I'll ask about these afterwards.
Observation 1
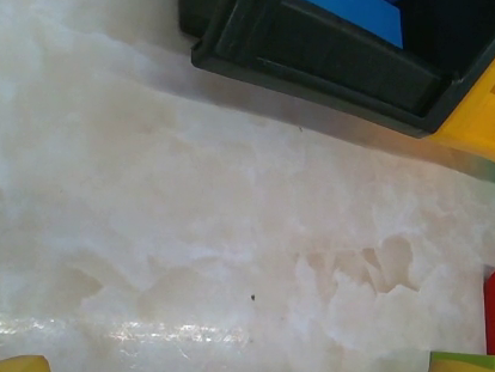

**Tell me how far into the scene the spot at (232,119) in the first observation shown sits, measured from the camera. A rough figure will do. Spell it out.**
Eighteen centimetres.

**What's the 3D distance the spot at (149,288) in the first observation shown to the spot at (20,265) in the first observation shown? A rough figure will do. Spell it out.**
Four centimetres.

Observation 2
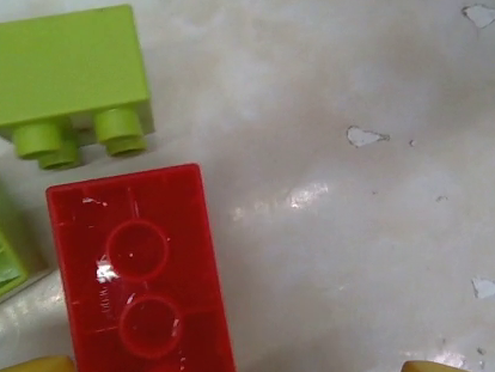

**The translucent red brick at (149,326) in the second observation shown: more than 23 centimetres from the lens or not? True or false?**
False.

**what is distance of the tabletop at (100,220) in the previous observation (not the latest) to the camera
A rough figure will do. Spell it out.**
Fourteen centimetres.

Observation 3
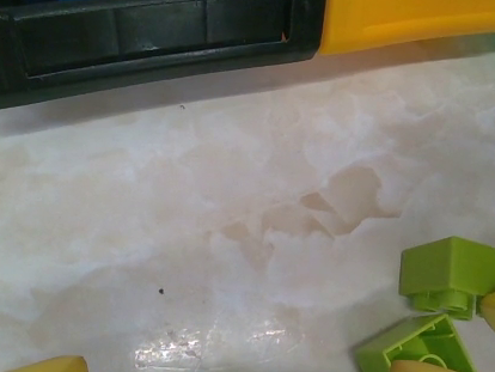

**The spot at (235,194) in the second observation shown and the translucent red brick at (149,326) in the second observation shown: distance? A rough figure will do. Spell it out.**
Four centimetres.

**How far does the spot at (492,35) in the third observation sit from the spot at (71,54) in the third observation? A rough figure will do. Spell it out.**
Twenty-three centimetres.

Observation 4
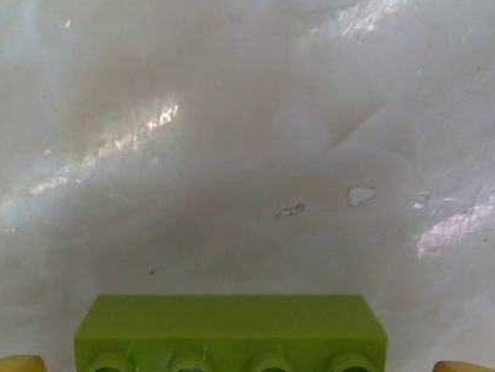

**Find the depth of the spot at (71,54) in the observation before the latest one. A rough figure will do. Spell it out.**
Fifteen centimetres.

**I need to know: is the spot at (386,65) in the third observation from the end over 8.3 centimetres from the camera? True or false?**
True.

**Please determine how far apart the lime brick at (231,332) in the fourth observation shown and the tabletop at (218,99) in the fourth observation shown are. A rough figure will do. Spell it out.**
Five centimetres.

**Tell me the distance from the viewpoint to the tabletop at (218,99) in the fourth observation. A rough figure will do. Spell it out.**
Ten centimetres.

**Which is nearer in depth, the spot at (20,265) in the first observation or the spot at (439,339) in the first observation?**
The spot at (20,265) in the first observation.

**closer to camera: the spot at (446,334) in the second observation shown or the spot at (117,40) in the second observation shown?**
The spot at (117,40) in the second observation shown.

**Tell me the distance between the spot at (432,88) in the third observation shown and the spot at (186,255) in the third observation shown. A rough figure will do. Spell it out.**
Fifteen centimetres.

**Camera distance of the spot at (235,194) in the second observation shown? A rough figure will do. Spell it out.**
Twelve centimetres.

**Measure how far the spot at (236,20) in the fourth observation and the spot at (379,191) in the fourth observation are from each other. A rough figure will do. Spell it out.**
Five centimetres.

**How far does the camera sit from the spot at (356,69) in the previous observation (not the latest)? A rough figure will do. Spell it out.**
Twenty-three centimetres.

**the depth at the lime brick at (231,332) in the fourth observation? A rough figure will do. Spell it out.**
Nine centimetres.

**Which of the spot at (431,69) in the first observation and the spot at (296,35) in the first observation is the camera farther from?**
The spot at (431,69) in the first observation.

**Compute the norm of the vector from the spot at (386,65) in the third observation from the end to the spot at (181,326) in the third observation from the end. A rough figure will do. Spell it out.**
Nine centimetres.

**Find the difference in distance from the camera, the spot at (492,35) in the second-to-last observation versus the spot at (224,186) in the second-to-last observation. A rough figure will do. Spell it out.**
Eight centimetres.

